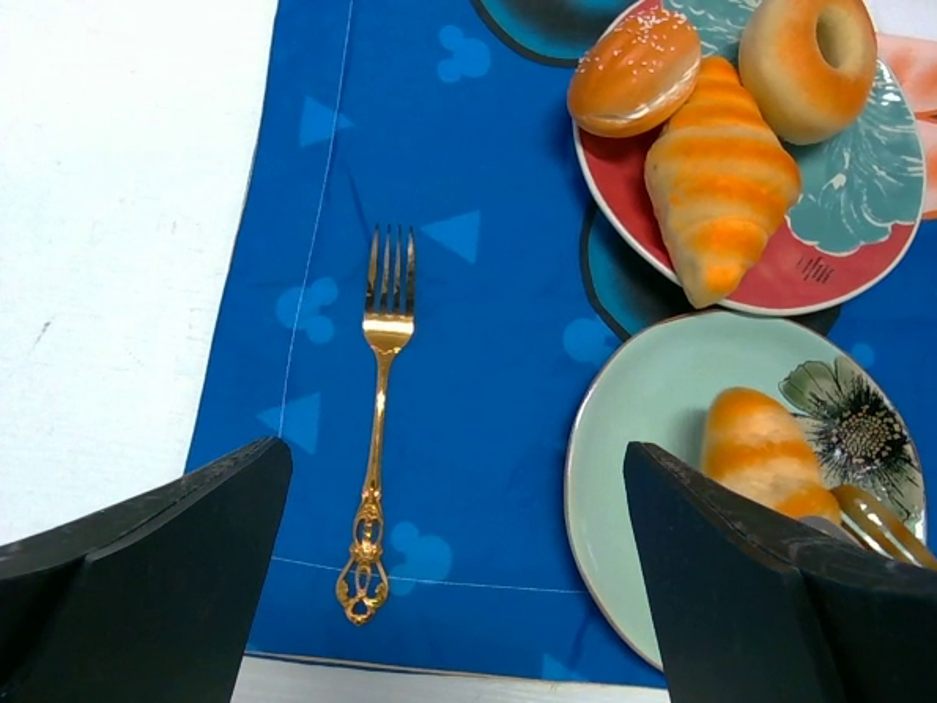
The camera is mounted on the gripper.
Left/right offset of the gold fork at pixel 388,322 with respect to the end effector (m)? 0.04 left
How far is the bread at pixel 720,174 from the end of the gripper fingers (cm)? 24
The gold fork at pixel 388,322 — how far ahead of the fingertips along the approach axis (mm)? 156
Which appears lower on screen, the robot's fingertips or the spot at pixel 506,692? the spot at pixel 506,692
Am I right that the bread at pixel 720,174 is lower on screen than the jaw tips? no
